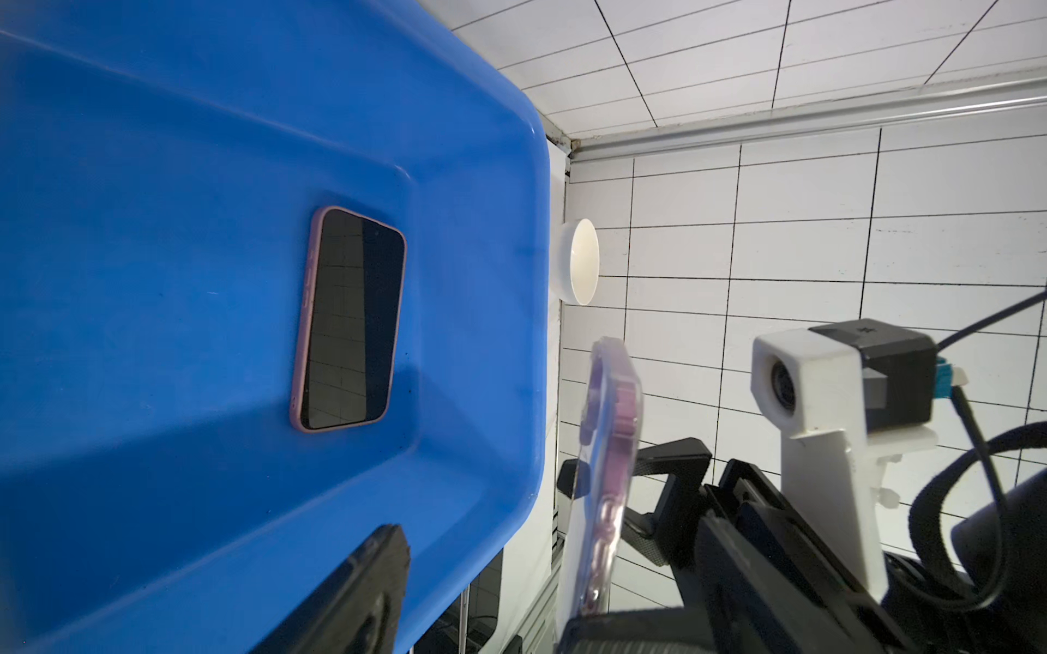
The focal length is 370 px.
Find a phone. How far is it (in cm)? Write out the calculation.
Pixel: (357, 250)
Edges: (300, 317), (397, 328)
Apparent span = sqrt((397 - 300)**2 + (328 - 317)**2) = 98 px
True span ~ 7.5 cm
Depth = focal length * true span / apparent span = 370 * 7.5 / 98 = 28.3 cm
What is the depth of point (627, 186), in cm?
62.8
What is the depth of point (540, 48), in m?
0.39
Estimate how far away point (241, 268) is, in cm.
21.9
